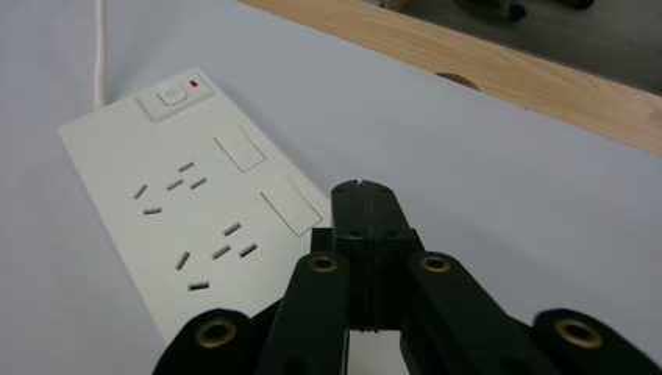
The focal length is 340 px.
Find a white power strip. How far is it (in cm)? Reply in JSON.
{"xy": [209, 207], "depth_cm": 15.2}
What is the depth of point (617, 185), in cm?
18.9
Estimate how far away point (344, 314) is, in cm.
5.8
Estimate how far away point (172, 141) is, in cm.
17.4
